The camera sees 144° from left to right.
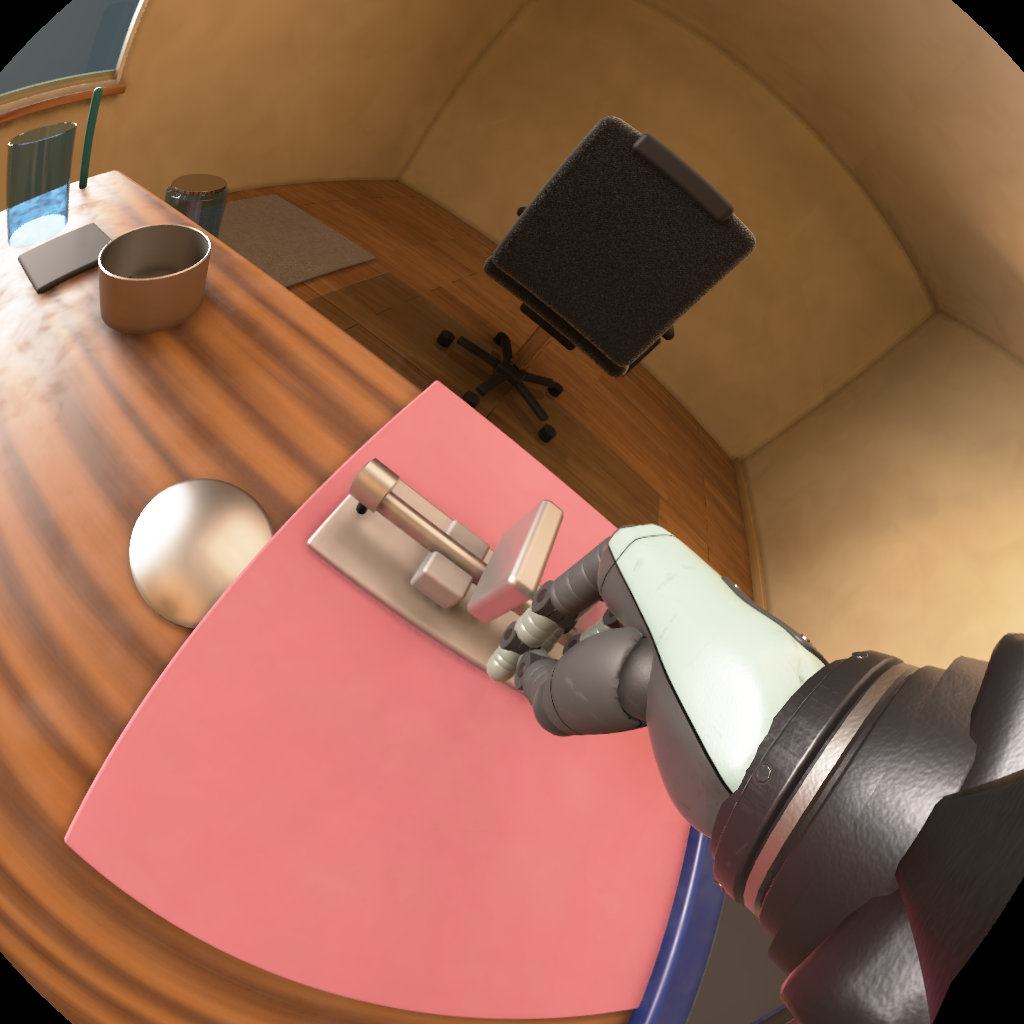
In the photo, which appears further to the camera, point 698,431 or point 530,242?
point 698,431

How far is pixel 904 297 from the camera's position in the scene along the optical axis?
76.45 inches

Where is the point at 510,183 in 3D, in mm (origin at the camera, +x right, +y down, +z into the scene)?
(-13, -2742, 2625)

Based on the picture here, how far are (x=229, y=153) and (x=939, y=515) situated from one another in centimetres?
444.6

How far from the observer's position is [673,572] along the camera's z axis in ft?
0.335

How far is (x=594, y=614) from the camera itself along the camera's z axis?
275 millimetres

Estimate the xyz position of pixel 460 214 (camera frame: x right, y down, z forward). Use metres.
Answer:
(-0.456, -2.636, 2.918)

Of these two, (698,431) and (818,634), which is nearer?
(818,634)

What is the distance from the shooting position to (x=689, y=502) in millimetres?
2449

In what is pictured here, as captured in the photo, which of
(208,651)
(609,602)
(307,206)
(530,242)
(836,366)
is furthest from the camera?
(836,366)

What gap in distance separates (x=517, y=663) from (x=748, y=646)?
0.121 metres

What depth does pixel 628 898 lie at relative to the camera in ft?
0.692

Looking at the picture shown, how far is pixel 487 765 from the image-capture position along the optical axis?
0.226m

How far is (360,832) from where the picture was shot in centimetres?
16.3

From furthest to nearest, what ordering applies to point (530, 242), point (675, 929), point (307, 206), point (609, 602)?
1. point (307, 206)
2. point (530, 242)
3. point (675, 929)
4. point (609, 602)

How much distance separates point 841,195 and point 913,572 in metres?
2.839

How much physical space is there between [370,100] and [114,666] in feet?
11.038

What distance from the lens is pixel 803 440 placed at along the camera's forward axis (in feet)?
9.501

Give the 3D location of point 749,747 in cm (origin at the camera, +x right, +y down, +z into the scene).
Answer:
(4.1, 4.1, 5.4)

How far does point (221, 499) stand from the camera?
21.3 cm

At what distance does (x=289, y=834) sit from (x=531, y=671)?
0.162 meters

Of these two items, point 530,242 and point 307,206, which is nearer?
point 530,242

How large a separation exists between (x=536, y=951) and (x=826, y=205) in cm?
399.6
